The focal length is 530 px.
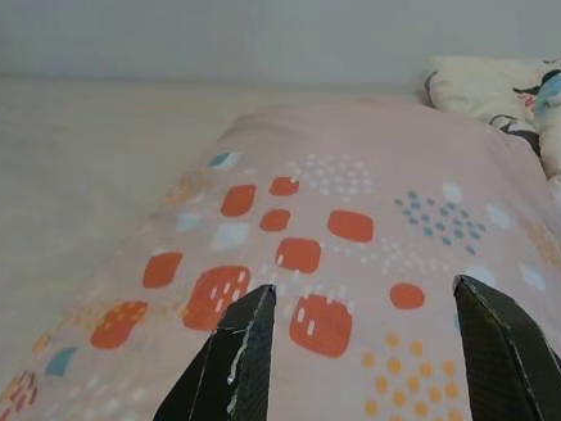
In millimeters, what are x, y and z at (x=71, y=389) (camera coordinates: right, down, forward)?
(-110, 95, 285)

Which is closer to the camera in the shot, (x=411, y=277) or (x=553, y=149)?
(x=411, y=277)

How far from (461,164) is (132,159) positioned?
0.539 meters

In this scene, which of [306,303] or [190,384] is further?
[306,303]

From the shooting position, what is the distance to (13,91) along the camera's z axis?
1015 millimetres

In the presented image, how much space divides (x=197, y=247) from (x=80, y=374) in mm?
101

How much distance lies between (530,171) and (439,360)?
1.032ft

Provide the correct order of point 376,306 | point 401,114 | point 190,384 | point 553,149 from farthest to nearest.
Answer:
point 553,149 > point 401,114 > point 376,306 > point 190,384

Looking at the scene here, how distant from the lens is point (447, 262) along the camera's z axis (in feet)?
1.040

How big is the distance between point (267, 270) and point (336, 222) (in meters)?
0.060

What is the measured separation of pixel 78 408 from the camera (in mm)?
274

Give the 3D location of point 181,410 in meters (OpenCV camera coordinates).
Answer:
(-0.014, 0.029, 0.077)

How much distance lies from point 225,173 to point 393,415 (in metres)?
0.241

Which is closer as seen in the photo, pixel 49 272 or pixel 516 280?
pixel 516 280

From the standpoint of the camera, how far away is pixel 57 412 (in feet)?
0.904

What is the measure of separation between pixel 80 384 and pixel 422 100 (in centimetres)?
89.4

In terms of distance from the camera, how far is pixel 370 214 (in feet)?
1.144

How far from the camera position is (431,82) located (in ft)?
3.225

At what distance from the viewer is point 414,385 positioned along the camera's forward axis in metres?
0.261

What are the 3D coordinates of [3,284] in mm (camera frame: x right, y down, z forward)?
(-275, 74, 545)

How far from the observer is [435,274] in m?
0.310

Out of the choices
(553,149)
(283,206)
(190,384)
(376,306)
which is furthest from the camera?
(553,149)

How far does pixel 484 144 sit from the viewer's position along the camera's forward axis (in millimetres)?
475
